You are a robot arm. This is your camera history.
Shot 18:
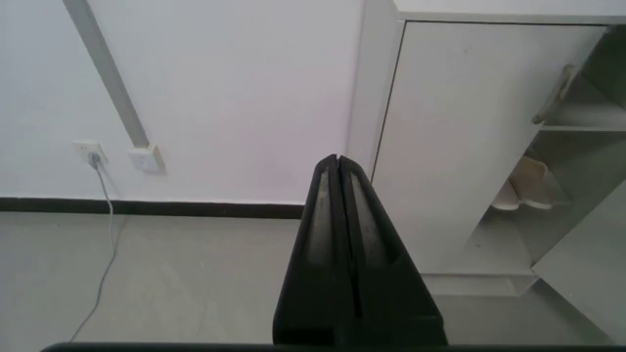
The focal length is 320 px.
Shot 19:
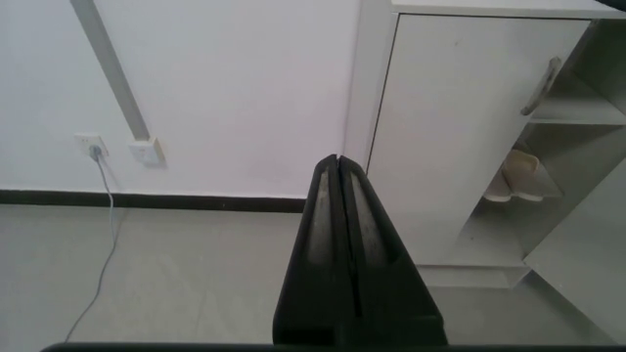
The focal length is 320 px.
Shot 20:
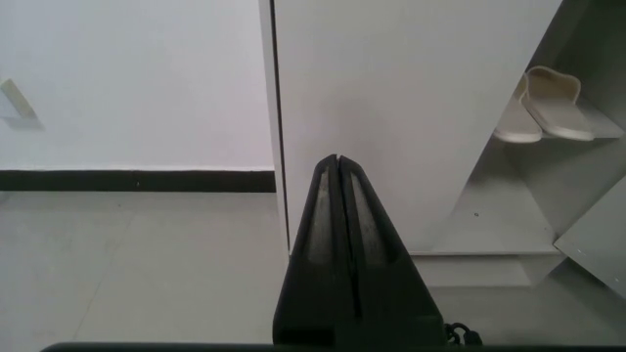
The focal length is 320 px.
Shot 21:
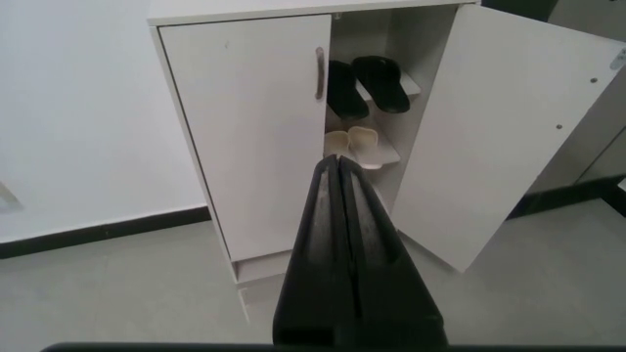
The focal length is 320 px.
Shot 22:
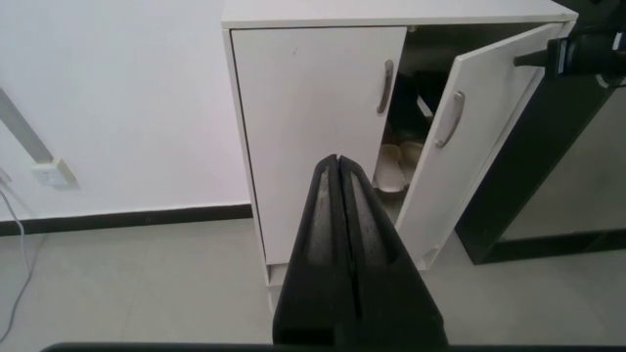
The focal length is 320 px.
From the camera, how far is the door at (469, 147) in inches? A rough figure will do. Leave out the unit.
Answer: 24
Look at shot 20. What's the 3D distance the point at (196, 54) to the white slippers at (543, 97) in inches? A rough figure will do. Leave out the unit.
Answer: 23
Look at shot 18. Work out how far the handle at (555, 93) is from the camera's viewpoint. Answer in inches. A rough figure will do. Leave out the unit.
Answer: 18
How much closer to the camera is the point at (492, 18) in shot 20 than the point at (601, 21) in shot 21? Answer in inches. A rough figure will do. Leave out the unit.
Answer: 14
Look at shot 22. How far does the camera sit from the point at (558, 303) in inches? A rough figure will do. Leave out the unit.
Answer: 39
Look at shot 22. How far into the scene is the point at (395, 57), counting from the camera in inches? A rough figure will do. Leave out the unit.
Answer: 19
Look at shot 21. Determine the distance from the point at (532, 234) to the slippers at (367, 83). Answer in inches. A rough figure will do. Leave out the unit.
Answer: 36
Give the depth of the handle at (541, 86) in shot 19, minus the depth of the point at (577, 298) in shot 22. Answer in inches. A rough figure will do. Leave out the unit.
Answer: -21
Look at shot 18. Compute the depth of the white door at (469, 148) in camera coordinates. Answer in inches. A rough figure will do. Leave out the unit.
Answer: 21
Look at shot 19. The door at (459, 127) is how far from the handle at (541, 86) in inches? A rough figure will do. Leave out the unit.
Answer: 5
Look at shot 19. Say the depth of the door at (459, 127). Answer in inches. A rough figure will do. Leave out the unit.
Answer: 21
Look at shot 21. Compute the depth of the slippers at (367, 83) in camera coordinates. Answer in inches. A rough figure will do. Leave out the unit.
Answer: 28
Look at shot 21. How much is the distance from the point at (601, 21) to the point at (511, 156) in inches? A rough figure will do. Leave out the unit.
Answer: 13
